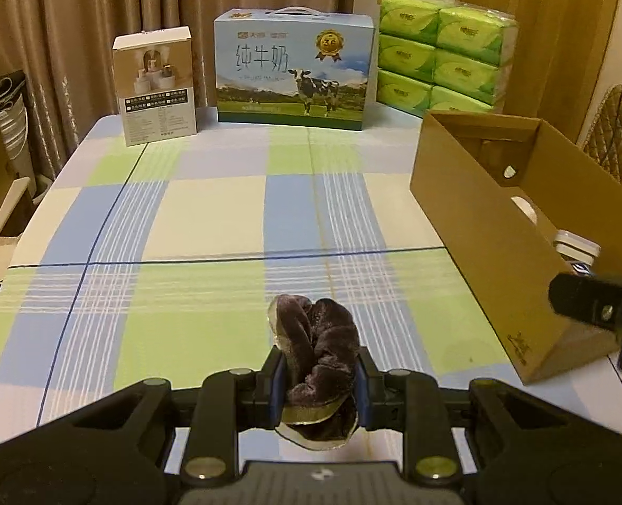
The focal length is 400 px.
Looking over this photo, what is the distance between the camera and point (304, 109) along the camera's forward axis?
0.679 m

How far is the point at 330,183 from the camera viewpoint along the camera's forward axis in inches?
22.23

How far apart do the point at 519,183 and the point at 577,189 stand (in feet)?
0.430

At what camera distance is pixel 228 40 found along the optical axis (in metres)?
0.597

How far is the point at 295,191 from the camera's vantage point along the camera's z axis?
54.5 centimetres

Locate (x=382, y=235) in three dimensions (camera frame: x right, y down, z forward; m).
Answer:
(0.088, -0.022, 0.486)

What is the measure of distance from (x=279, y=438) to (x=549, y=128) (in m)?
0.546

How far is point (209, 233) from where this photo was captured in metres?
0.471

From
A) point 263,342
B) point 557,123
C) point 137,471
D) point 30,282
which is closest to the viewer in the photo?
point 137,471

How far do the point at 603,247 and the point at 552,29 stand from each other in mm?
627

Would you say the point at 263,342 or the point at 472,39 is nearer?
the point at 263,342

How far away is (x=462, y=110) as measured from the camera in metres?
0.692

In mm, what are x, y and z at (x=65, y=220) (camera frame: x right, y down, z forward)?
(-345, -47, 476)

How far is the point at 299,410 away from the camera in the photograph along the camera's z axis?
0.409ft

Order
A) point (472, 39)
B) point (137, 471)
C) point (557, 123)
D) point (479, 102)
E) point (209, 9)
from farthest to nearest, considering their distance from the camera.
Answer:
point (209, 9), point (557, 123), point (479, 102), point (472, 39), point (137, 471)

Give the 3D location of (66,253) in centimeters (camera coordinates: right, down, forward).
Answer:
(-30.9, 0.0, 42.9)

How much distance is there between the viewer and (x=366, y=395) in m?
0.102

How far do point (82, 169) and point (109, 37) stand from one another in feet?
3.368

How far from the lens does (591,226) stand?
17.24 inches

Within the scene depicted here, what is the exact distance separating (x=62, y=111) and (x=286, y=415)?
1.740 meters

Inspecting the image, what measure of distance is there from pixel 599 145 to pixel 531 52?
29.7 cm

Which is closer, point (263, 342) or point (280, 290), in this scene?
point (263, 342)

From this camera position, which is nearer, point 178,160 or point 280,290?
point 280,290
